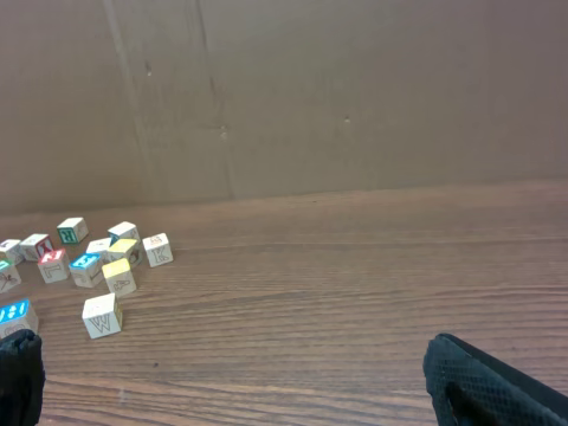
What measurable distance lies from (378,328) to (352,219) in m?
0.214

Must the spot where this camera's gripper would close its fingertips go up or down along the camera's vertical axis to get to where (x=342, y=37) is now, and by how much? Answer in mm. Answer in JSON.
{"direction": "up", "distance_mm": 276}

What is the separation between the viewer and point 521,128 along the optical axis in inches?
22.36

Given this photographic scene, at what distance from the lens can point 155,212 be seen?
64.6cm

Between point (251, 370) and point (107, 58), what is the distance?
518 mm

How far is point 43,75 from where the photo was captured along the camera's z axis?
595 millimetres

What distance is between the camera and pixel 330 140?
1.965 feet

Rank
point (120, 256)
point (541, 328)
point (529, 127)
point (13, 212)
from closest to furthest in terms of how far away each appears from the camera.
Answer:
point (541, 328) → point (120, 256) → point (529, 127) → point (13, 212)

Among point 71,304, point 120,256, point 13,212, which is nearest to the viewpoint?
point 71,304

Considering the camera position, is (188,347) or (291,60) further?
(291,60)

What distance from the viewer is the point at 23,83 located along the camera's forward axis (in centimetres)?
60.5

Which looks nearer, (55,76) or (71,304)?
(71,304)

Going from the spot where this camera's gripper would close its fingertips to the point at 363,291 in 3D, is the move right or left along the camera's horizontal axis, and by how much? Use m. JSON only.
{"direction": "right", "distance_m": 0.091}

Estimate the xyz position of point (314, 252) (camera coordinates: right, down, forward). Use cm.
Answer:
(3.6, 4.9, 47.9)

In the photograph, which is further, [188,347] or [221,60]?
[221,60]

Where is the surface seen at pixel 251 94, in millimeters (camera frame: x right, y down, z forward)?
(-50, -180, 579)

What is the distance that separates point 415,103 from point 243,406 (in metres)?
0.463

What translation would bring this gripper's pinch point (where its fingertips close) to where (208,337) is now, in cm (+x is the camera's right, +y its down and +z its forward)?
(-6.1, 8.4, 26.6)

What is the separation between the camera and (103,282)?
460 millimetres

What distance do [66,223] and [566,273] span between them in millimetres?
631

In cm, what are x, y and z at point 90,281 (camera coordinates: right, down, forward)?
(-23.8, 8.4, 44.9)

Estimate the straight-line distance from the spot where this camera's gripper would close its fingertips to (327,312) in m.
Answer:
0.296

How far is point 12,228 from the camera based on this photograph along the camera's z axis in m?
0.654

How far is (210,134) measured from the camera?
61.2 cm

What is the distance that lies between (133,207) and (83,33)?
294 millimetres

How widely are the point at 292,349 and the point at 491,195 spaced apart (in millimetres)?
386

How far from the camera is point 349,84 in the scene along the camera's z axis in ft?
1.842
